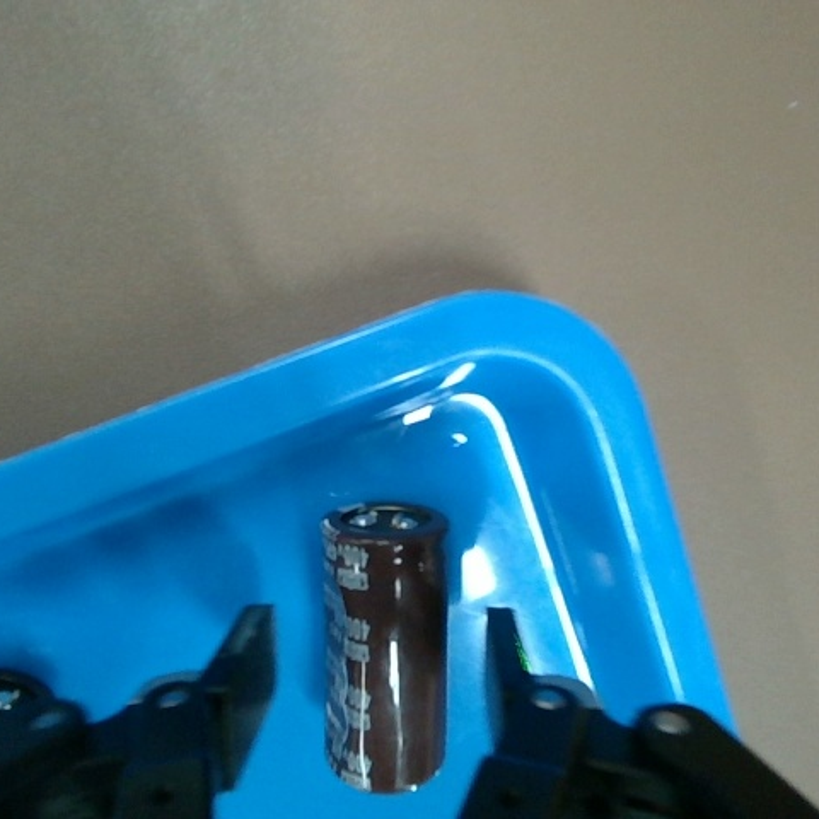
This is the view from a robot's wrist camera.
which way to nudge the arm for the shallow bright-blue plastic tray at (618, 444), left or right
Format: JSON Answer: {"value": "right"}
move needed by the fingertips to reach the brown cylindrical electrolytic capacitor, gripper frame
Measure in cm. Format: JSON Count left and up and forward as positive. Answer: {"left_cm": -0.3, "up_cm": 1.3, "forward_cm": -2.3}
